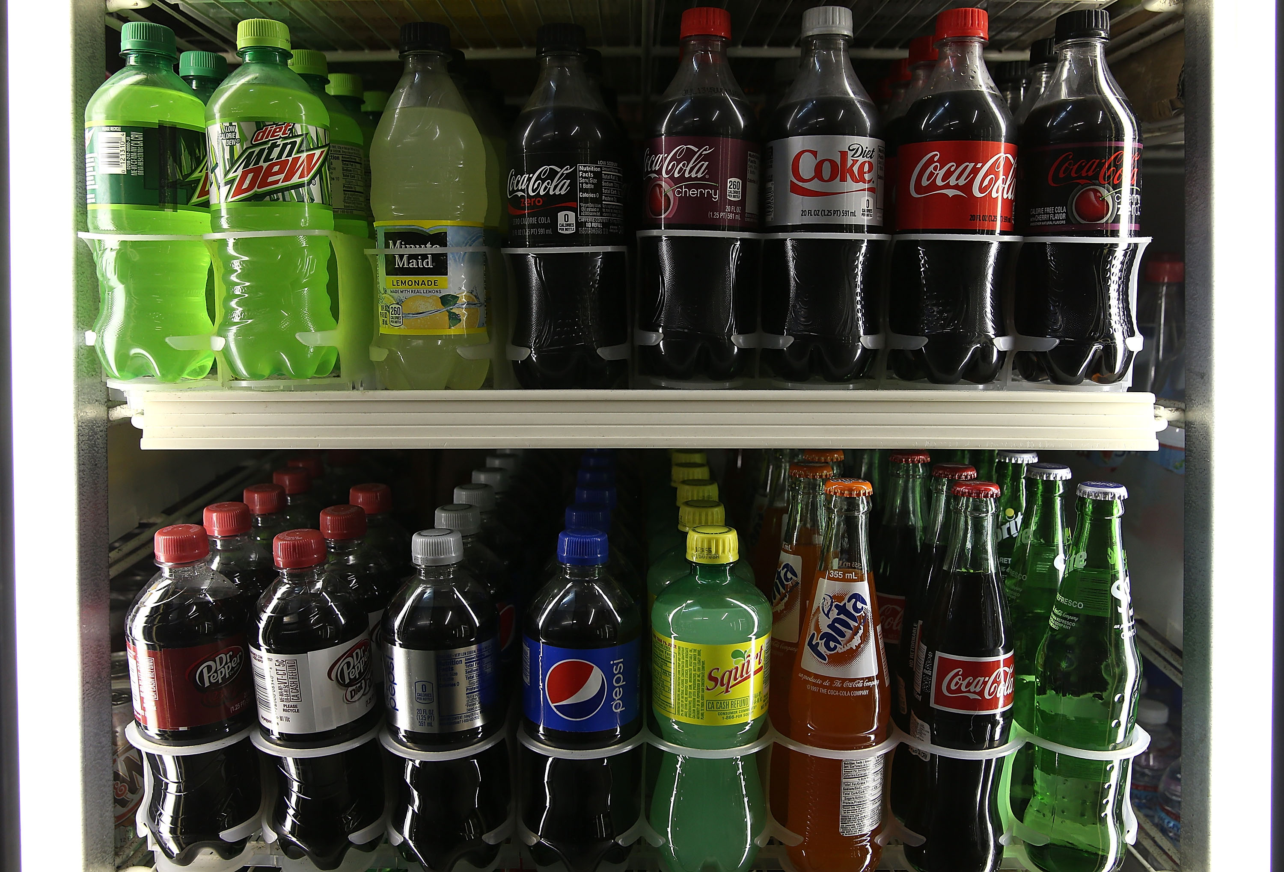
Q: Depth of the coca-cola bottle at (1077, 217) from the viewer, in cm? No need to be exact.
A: It's about 52 centimeters away.
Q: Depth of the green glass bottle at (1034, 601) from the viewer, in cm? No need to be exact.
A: It's about 63 centimeters away.
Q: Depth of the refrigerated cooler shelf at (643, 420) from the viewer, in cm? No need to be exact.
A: It's about 52 centimeters away.
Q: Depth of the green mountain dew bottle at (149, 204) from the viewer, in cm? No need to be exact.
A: It's about 52 centimeters away.
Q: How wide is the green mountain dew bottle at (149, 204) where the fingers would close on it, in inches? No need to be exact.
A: My estimate is 3 inches.
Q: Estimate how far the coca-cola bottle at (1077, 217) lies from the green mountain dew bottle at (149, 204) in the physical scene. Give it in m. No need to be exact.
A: About 0.56 meters, straight-line.
